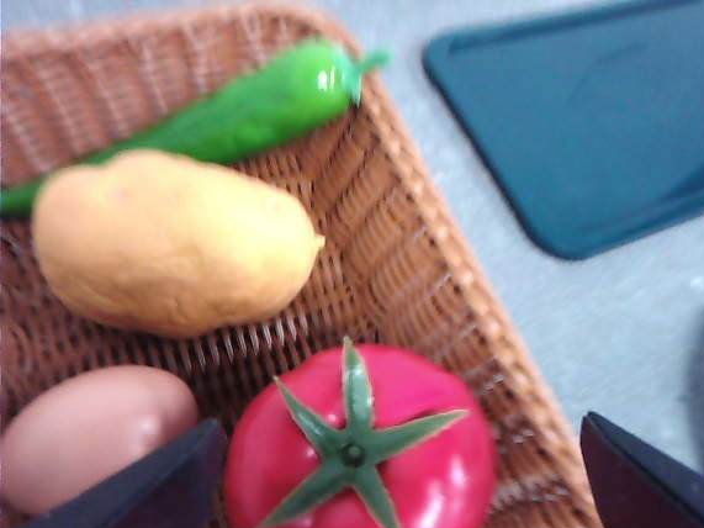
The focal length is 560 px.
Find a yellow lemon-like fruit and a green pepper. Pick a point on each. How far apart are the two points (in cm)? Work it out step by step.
Yellow lemon-like fruit: pixel (174, 241), depth ≈ 18.1 cm
Green pepper: pixel (241, 114), depth ≈ 22.2 cm
Gap in the image plane ≈ 5.5 cm
Depth gap = 22.2 - 18.1 = 4.1 cm
Distance = sqrt(gap in the image plane^2 + depth gap^2) = sqrt(5.5^2 + 4.1^2) = 6.9 cm
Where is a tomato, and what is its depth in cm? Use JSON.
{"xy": [360, 469], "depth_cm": 15.0}
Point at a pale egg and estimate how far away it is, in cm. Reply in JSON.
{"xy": [93, 429], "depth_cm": 17.0}
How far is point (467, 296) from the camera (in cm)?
19.8
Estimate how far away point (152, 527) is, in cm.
9.5
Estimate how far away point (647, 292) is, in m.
0.29
